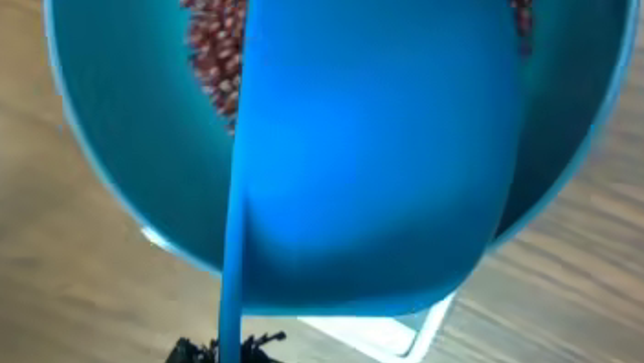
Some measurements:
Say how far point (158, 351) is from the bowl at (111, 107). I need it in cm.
18.5 cm
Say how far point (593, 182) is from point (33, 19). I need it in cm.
28.4 cm
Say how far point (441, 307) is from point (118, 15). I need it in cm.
17.4 cm
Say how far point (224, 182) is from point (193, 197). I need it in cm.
1.5 cm
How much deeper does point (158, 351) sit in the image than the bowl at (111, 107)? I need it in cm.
13.5 cm
